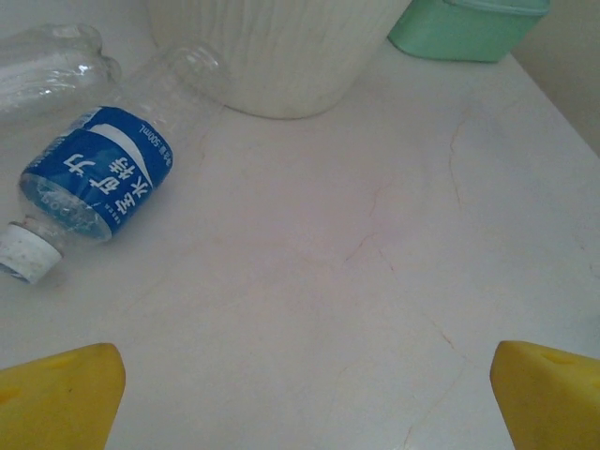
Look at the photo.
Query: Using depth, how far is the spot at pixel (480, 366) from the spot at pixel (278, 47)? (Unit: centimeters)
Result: 30.5cm
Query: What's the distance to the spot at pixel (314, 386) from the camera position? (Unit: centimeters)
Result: 25.5cm
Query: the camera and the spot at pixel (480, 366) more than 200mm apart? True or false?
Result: true
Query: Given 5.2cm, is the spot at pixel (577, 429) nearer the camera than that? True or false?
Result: false
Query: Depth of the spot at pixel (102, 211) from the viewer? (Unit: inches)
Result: 8.1in
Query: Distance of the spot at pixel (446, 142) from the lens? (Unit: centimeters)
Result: 42.6cm
